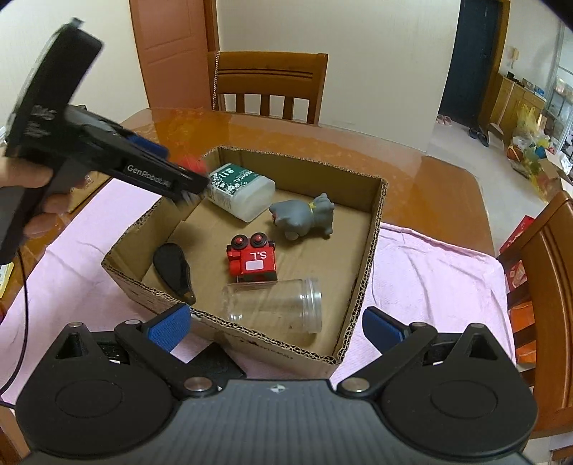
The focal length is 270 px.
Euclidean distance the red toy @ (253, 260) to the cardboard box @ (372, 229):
13.4 centimetres
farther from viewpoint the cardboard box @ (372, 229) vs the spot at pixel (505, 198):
The spot at pixel (505, 198)
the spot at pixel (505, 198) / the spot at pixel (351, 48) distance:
172.6 centimetres
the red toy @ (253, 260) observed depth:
27.3 centimetres
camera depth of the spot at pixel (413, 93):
150.7 centimetres
